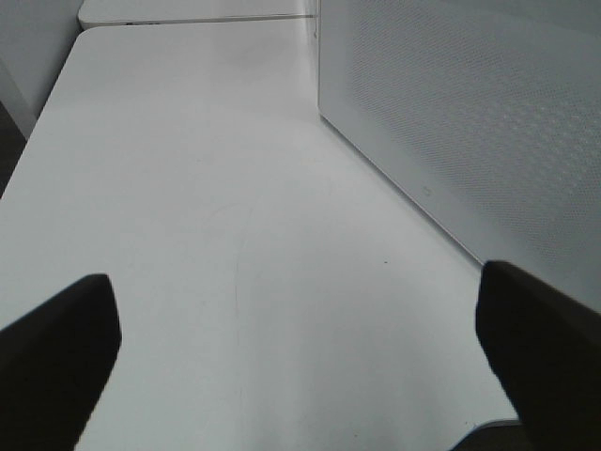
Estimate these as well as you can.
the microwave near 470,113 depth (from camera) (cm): 34.3
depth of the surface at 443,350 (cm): 37.1
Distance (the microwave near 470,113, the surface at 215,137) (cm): 29.6
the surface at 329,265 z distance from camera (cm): 42.4
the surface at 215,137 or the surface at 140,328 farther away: surface at 215,137
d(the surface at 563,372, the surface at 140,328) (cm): 35.9
